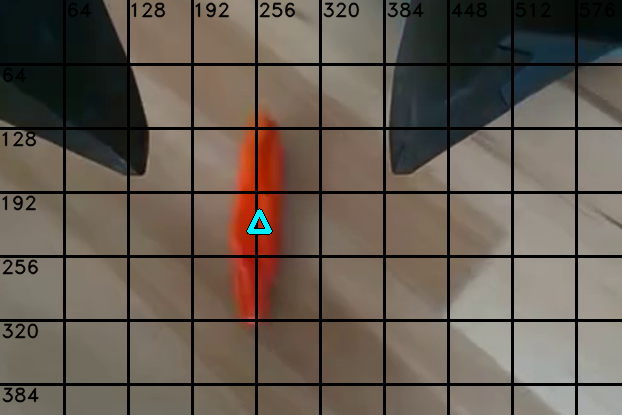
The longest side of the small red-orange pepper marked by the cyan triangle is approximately 59mm.
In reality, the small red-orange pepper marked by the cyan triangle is 13mm wide.
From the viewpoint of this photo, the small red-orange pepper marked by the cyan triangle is 137mm away.
